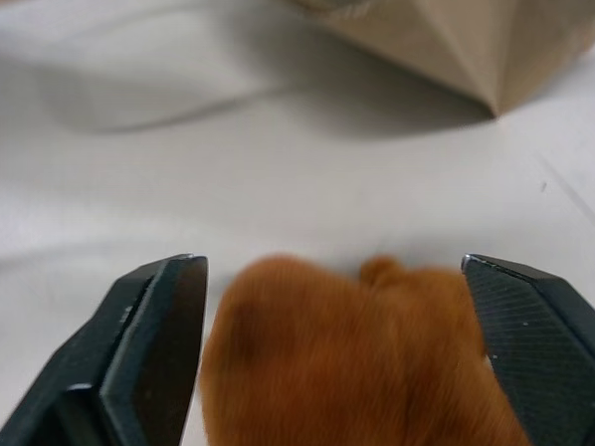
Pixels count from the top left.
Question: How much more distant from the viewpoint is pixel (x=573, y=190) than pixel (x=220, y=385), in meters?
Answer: about 0.089 metres

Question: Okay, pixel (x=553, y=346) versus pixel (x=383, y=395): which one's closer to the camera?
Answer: pixel (x=553, y=346)

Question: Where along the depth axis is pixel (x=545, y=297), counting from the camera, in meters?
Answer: about 0.073 metres

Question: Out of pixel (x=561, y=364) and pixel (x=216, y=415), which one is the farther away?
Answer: pixel (x=216, y=415)

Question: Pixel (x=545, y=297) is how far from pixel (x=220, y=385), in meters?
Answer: about 0.077 metres

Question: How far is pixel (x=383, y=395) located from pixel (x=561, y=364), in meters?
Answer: about 0.045 metres

